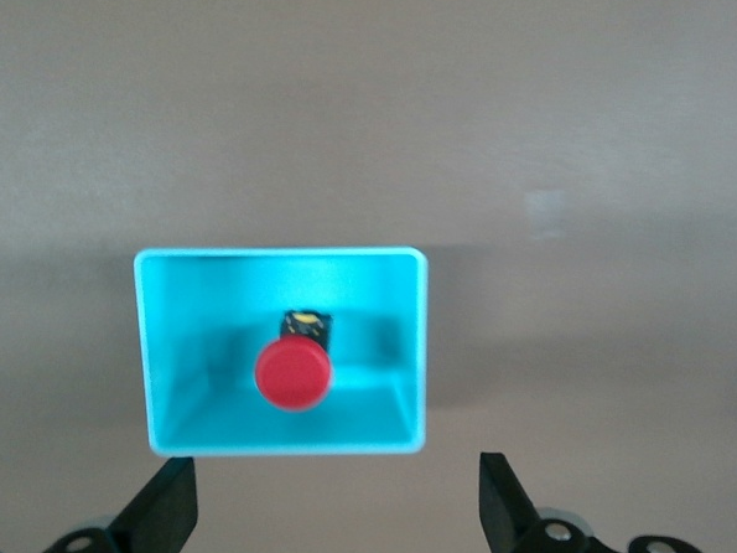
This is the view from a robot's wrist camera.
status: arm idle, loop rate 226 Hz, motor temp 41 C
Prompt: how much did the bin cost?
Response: Can't tell the price from a photo.

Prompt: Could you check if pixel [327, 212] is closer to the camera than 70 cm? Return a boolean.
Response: true

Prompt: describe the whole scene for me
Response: The camera looks down at a plain grey-brown surface with a light blue rectangular bin on it. Inside the bin are a round red object and a small black piece with yellow markings. Two black gripper fingers poke in from the bottom corners.

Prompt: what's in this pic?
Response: A bright blue rectangular bin with a round red object and a small dark patterned item inside, seen from above with gripper fingers at the bottom edge.

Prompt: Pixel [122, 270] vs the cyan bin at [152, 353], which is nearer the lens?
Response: The cyan bin at [152, 353] sits closer.

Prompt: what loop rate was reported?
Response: 226 Hz

